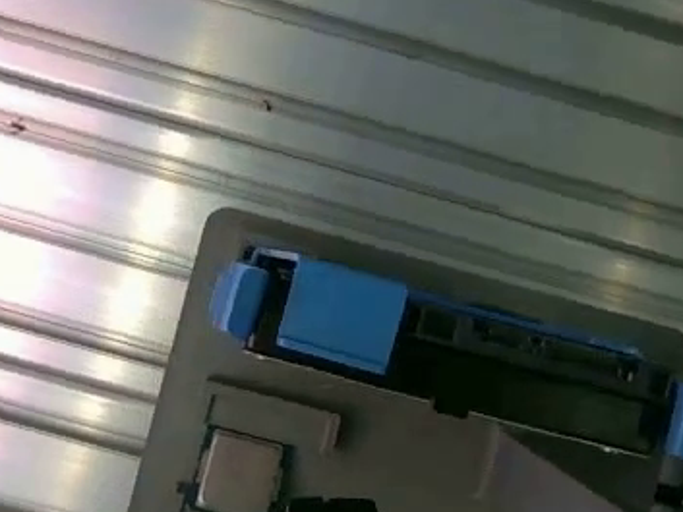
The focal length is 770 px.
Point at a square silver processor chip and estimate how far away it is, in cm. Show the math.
Location: (240, 468)
Edges: (202, 467), (279, 486)
Apparent size = √((279 − 202)² + (486 − 467)²) = 79 px
True size ≈ 3.2 cm
Depth = focal length × true size ÷ apparent size = 770 × 3.2 ÷ 79 = 31.2 cm
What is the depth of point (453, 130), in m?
0.336
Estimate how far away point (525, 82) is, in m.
0.340
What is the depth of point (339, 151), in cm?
33.5
